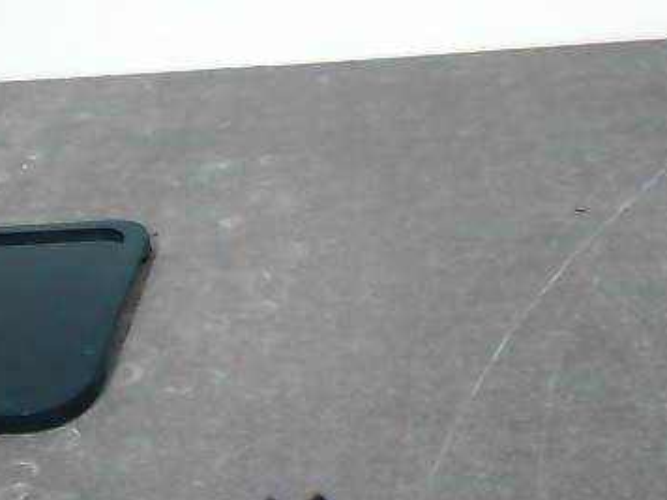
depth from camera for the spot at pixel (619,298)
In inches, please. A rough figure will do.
15 in
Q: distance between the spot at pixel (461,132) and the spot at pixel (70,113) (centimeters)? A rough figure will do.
29 cm
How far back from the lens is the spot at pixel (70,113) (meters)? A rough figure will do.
0.63 m
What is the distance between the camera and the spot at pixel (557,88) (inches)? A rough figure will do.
24 in
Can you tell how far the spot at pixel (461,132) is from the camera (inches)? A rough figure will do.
22 in
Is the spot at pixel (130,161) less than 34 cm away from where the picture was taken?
No
